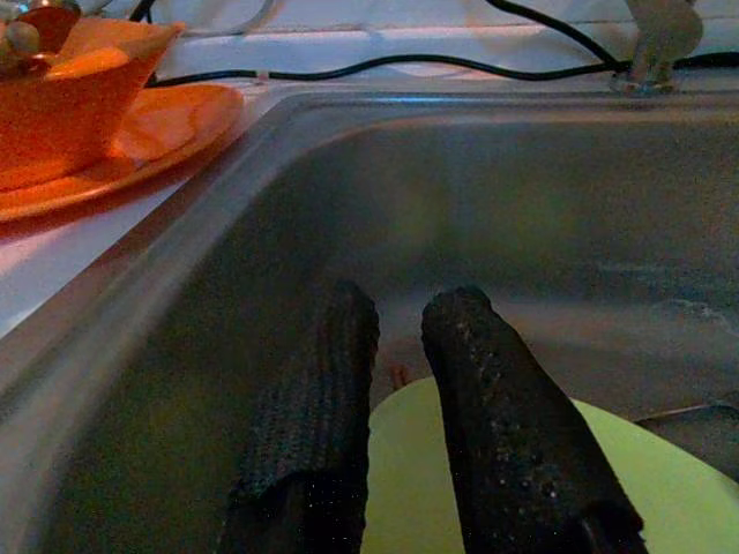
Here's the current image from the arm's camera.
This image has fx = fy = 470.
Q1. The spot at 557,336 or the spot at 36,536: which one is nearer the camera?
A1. The spot at 36,536 is closer to the camera.

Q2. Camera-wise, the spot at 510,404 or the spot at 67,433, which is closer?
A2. I'd say the spot at 510,404.

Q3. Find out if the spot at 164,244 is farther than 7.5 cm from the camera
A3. yep

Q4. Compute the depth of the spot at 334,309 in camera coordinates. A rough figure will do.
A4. The spot at 334,309 sits about 9 cm away.

